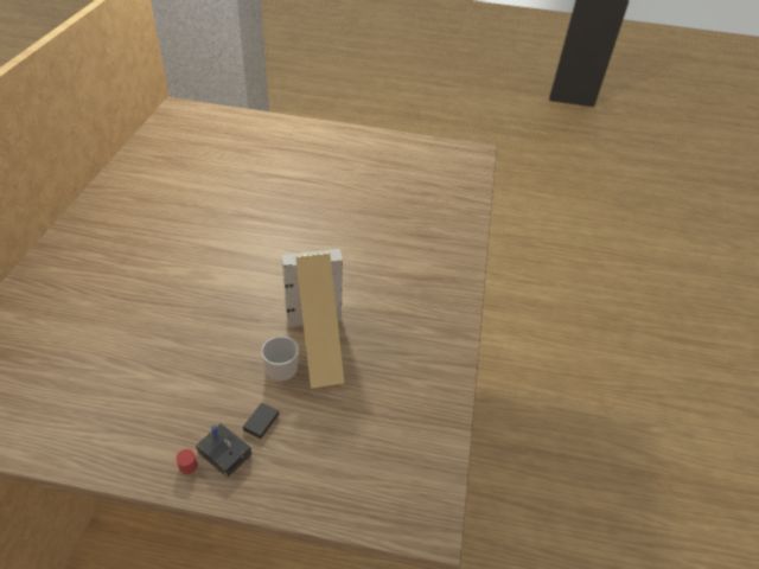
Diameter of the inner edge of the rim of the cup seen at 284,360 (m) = 0.062 m
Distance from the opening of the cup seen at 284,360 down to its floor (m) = 0.051 m
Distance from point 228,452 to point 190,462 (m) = 0.060 m
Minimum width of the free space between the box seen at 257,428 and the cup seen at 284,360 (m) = 0.058 m
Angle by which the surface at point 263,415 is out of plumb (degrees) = 90 deg
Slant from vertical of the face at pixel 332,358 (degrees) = 42 deg
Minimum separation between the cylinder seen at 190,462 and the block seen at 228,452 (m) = 0.010 m
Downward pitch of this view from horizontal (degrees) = 45 deg
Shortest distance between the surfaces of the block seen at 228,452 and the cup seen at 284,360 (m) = 0.130 m
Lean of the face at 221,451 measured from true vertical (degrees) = 90 deg
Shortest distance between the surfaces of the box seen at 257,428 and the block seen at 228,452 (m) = 0.022 m
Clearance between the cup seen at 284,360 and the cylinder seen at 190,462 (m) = 0.194 m
